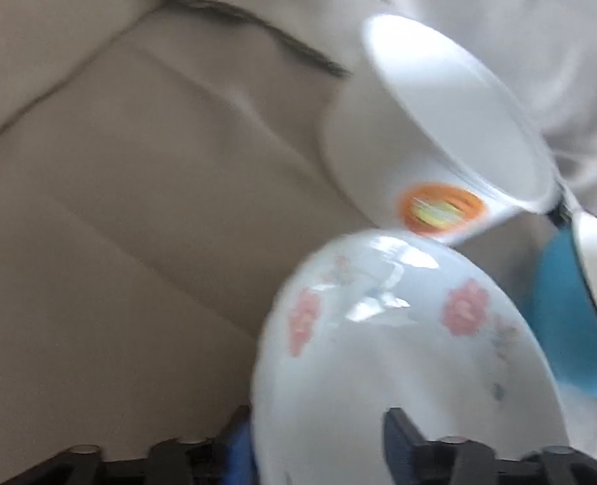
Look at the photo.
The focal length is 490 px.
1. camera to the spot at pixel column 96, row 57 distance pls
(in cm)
26.8
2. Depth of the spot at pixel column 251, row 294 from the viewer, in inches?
9.1
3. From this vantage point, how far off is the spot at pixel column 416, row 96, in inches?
12.0
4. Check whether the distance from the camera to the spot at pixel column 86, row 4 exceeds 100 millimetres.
Yes
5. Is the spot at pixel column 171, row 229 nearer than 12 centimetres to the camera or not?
No
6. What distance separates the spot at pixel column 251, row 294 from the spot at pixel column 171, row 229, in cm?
5.0
